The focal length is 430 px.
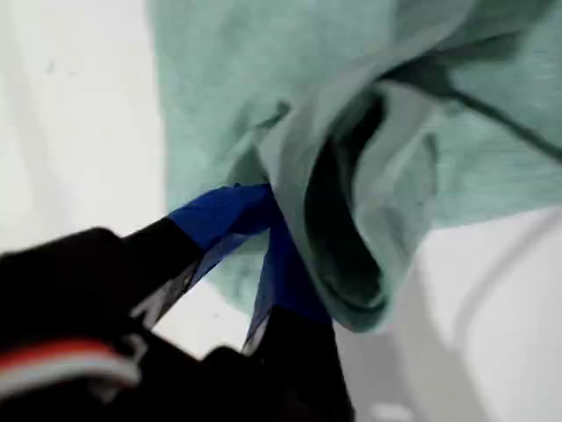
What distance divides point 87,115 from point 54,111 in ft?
0.09

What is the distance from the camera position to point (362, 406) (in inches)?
8.90

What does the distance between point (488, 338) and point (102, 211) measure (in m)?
0.22

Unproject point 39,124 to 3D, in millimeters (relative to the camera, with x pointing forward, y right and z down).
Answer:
(264, -146, -53)

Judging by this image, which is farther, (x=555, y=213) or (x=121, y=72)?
(x=121, y=72)

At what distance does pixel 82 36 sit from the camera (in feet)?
0.76

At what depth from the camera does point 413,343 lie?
20.3 centimetres

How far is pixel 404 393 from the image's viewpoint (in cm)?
21.3

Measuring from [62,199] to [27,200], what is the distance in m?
0.03

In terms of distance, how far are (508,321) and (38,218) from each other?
0.923ft

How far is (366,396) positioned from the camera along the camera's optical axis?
223mm

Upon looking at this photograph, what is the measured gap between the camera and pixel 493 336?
7.36 inches

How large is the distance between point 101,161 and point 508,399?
0.792 feet

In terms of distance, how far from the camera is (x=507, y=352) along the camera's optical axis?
0.19m

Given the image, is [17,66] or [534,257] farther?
[17,66]

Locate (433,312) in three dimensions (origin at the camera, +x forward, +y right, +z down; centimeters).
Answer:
(19.5, 7.0, 4.6)

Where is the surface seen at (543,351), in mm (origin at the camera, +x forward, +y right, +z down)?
(181, 110, 58)

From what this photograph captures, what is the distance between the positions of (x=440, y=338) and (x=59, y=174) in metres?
0.24

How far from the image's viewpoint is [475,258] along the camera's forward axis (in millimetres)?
181

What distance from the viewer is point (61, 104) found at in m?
0.25
